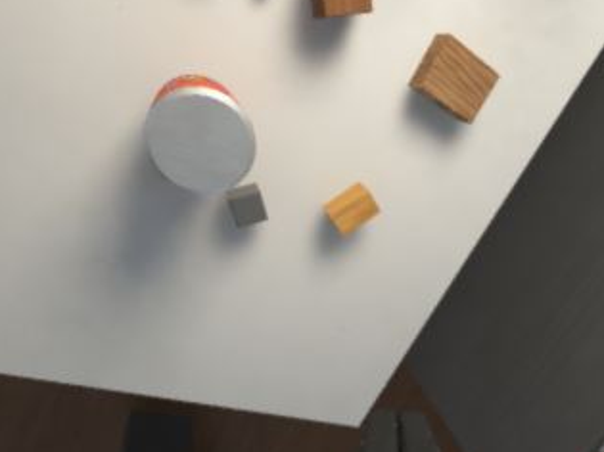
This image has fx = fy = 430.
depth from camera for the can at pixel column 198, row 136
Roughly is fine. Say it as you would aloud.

twelve inches

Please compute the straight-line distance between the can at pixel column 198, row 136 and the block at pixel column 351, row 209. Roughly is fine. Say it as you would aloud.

seven inches

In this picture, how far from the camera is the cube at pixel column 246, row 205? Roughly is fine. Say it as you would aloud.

seventeen inches

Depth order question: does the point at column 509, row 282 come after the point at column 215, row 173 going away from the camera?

yes

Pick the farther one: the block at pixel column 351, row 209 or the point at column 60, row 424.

the point at column 60, row 424

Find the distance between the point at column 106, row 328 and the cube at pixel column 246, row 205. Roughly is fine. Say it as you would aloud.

eight inches

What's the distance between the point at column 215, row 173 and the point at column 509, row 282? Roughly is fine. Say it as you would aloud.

twenty-five inches

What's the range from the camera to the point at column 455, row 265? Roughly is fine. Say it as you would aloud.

twenty-one inches

